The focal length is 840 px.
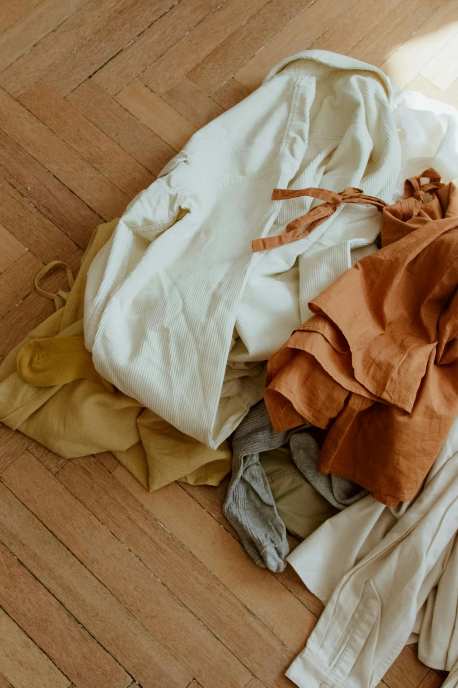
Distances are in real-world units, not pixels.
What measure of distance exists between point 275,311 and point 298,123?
32 centimetres

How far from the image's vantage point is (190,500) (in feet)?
4.05

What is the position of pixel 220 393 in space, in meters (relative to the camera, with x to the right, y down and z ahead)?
(-0.01, 0.07, 1.15)

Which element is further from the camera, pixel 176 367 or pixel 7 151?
pixel 7 151

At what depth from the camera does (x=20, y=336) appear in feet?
4.32

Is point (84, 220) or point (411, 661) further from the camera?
point (84, 220)

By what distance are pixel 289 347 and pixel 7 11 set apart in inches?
34.3

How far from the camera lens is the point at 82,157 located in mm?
1417

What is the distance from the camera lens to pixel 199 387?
1.13 meters

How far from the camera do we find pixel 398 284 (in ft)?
3.70

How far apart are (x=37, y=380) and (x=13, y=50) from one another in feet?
2.09

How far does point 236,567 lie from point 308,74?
2.49ft

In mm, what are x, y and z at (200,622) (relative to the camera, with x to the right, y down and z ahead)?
(-39, 381, 1177)

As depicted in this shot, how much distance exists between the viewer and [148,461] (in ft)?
3.97

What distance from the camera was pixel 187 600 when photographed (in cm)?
119

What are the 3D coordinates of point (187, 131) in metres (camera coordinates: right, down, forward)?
(-0.07, -0.37, 1.44)

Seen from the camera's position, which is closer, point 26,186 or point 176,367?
point 176,367

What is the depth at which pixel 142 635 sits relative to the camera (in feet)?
3.83

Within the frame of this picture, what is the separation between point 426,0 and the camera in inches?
59.3

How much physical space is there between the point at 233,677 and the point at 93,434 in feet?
1.24

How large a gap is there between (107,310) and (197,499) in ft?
1.01
